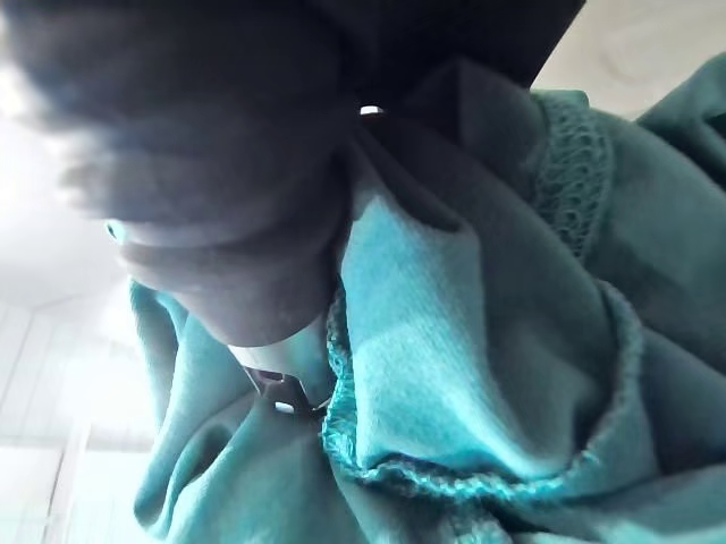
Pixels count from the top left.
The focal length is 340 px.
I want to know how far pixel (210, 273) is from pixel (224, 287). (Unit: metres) 0.004 metres
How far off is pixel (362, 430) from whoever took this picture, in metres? 0.071 metres
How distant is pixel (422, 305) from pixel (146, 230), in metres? 0.052 metres
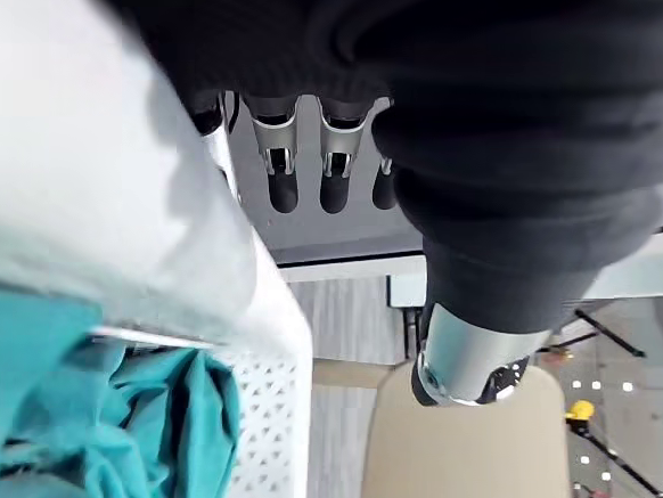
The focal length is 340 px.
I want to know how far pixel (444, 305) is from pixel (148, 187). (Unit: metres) 0.074 metres
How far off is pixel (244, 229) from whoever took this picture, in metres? 0.109 metres
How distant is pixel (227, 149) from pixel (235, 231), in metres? 0.055 metres
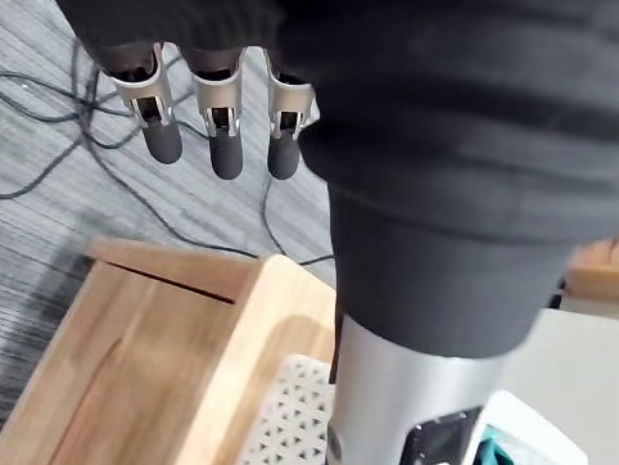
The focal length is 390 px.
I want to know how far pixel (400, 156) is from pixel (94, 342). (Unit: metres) 0.412 metres
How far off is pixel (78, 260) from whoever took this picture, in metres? 0.476 metres
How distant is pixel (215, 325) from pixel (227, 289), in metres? 0.026 metres
